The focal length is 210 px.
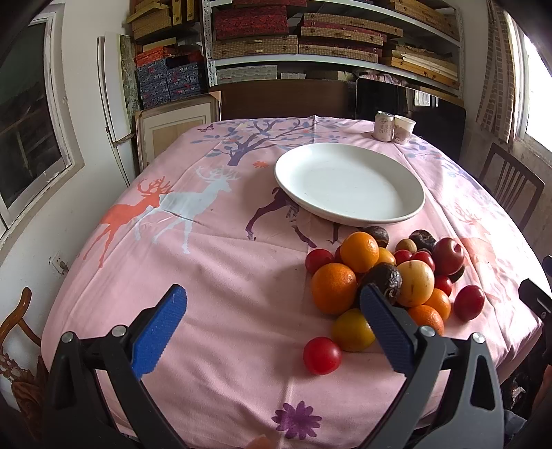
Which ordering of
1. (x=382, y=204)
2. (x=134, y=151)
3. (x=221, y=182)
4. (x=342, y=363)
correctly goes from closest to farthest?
(x=342, y=363) < (x=382, y=204) < (x=221, y=182) < (x=134, y=151)

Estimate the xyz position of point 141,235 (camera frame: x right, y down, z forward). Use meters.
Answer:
(-0.189, 0.011, 0.263)

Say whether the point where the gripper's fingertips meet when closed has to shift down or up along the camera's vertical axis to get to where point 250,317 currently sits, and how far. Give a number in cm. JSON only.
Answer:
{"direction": "down", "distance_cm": 4.8}

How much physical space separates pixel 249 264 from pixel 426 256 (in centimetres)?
19.0

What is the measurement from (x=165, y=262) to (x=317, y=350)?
193mm

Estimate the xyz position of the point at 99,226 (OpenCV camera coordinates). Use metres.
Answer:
(-0.300, -0.003, 0.275)

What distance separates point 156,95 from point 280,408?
177.1 cm

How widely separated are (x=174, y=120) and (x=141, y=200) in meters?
1.152

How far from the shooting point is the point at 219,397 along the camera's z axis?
0.117m

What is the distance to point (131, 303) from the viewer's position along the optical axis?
0.181 metres

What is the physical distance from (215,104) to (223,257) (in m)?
1.255

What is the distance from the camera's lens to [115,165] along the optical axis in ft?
3.627

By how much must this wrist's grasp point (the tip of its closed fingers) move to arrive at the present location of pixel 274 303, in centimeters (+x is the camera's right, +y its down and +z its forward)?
(0.2, 3.8, 6.5)

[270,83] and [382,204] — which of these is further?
[270,83]

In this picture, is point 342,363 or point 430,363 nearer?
point 430,363

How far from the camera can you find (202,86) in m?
1.173

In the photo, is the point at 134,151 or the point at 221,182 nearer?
the point at 221,182

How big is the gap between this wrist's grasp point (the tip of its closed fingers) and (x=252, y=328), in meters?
0.072

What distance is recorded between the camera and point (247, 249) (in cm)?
25.3

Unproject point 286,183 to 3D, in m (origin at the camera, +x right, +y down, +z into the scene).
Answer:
(0.020, -0.070, 0.328)

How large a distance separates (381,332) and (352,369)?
86 millimetres

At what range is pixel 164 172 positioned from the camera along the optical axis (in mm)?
419

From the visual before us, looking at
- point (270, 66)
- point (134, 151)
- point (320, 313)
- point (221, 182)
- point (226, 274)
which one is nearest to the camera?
point (320, 313)

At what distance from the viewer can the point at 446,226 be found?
26.2cm

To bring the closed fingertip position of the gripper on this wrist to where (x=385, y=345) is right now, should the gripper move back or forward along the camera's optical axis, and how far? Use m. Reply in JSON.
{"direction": "back", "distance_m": 0.057}

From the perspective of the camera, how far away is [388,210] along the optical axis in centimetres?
29.5

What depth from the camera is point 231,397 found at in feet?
0.388
